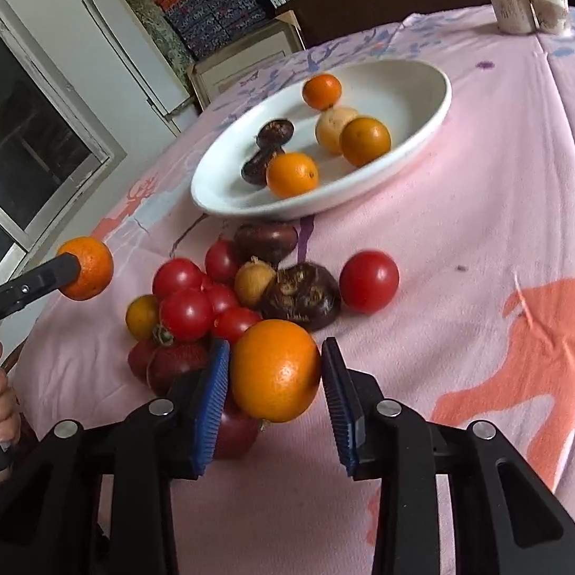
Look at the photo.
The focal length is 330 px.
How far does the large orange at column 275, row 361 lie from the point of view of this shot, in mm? It's 111 mm away.
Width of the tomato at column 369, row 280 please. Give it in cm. Just about 2.8 cm.
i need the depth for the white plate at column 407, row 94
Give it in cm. It's roughly 26.4 cm from the lens.
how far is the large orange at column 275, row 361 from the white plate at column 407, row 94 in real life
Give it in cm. It's about 28.0 cm.
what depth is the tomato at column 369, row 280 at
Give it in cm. That's 14.6 cm.
